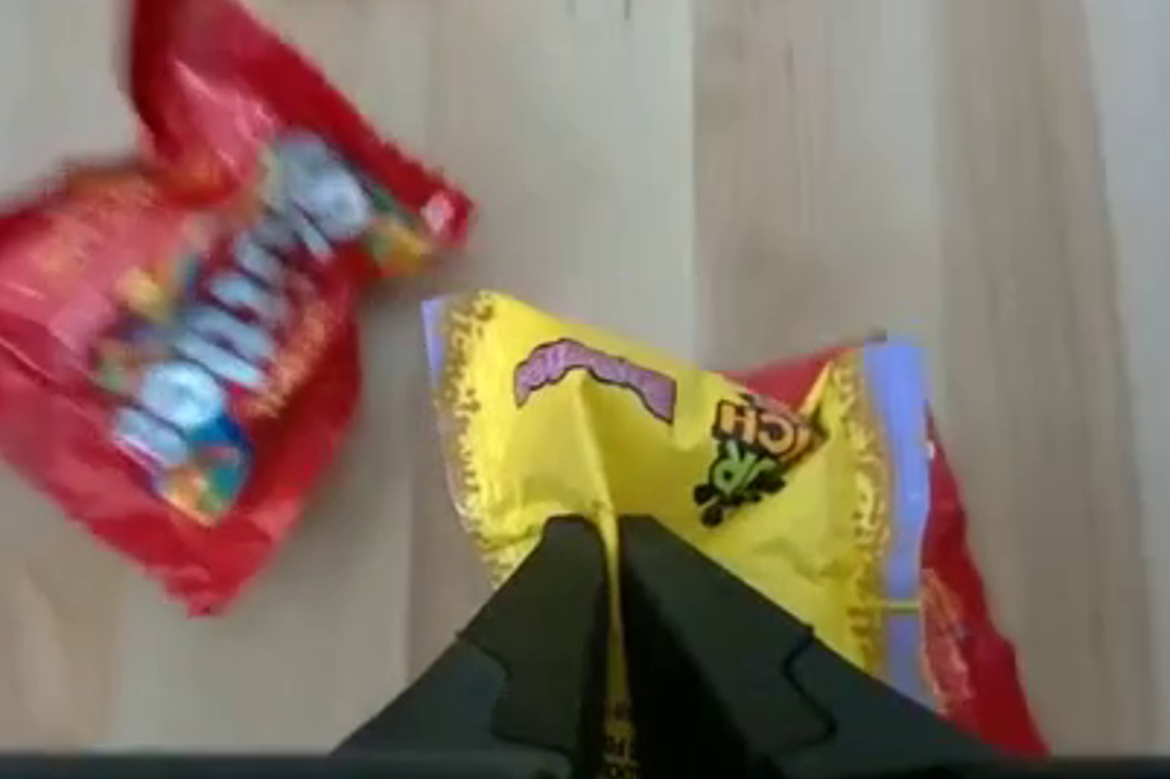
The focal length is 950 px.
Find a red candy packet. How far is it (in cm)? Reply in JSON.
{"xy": [121, 322], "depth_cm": 13.4}
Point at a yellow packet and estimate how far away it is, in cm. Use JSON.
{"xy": [593, 430], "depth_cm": 11.0}
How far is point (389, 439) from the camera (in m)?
0.151
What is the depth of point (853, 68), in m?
0.169
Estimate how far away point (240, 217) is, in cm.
13.6
